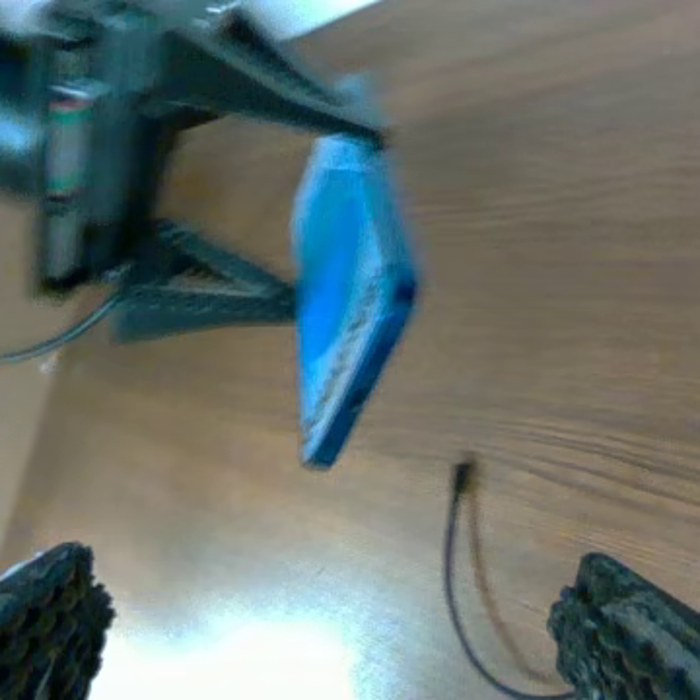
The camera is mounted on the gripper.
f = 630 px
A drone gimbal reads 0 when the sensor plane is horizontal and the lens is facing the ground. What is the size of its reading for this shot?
46°.
